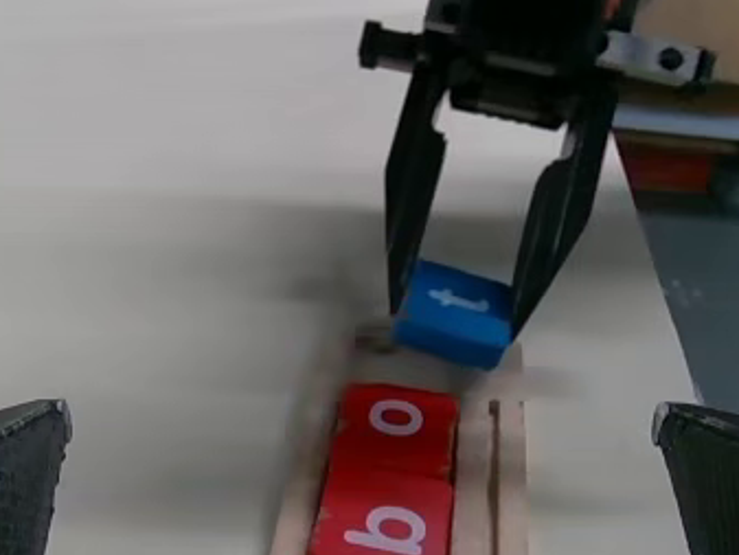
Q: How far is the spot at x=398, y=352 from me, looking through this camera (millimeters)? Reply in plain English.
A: The spot at x=398, y=352 is at a depth of 271 millimeters.
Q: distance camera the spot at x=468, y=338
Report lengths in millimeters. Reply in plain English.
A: Along the camera's viewing axis, the spot at x=468, y=338 is 234 millimeters out.
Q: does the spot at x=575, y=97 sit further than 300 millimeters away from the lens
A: No
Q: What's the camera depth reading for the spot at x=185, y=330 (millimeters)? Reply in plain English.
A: The spot at x=185, y=330 appears at a camera distance of 274 millimeters.
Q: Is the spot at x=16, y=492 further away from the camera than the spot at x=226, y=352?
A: No
